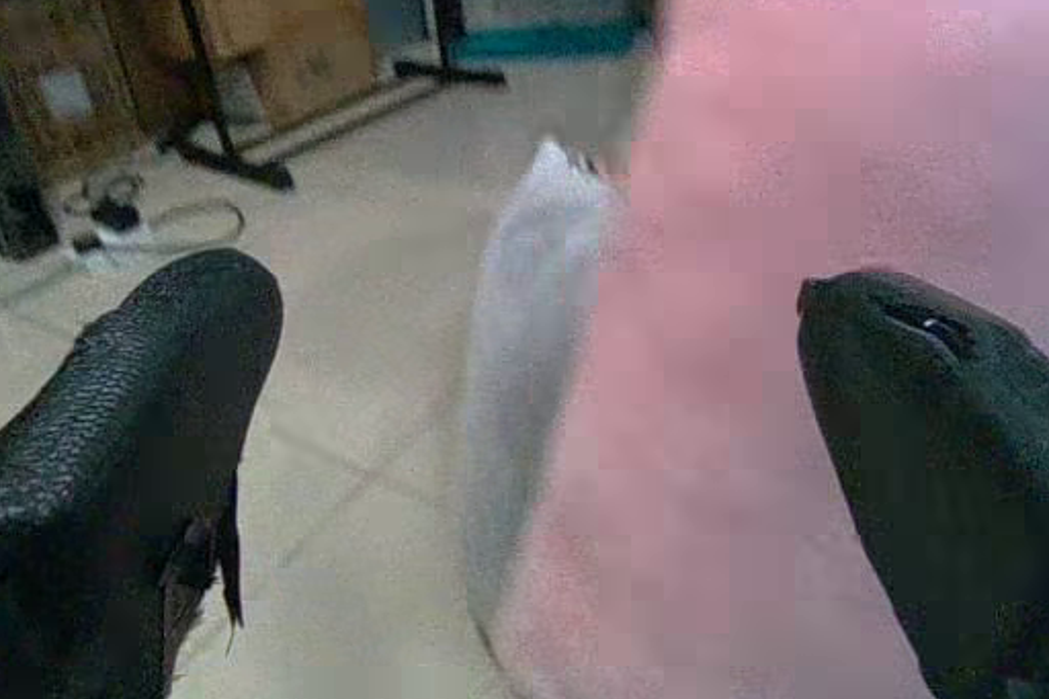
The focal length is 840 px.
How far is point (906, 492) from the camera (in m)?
0.081
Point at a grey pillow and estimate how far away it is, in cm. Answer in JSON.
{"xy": [529, 343], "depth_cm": 55.6}
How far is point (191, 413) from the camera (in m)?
0.075
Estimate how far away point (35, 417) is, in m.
0.064
